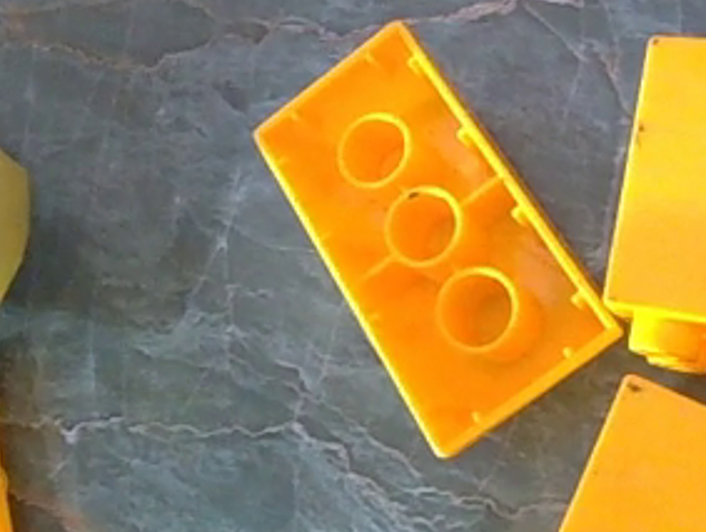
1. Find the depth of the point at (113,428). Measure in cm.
19.5
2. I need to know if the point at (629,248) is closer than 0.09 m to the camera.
No.
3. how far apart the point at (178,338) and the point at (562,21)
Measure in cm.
9.4
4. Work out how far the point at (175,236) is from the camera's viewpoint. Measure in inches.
7.8
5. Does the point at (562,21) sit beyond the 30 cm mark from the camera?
No.
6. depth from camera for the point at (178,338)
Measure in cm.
19.2
